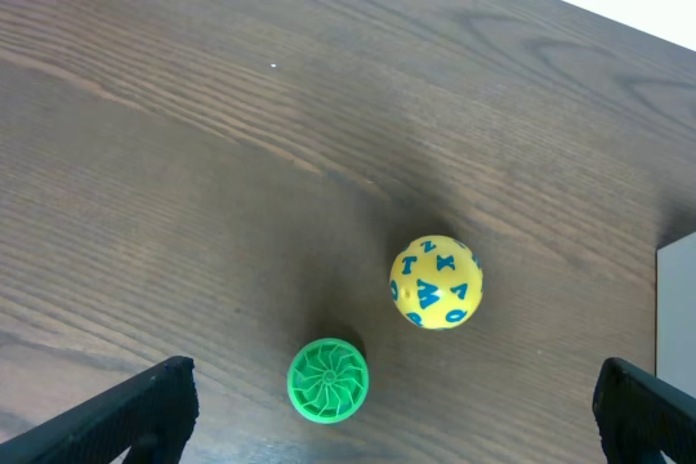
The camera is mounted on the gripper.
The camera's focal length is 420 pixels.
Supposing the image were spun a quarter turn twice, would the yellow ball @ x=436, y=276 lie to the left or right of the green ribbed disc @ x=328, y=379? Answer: Left
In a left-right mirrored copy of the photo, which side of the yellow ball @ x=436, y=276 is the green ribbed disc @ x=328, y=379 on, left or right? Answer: Right
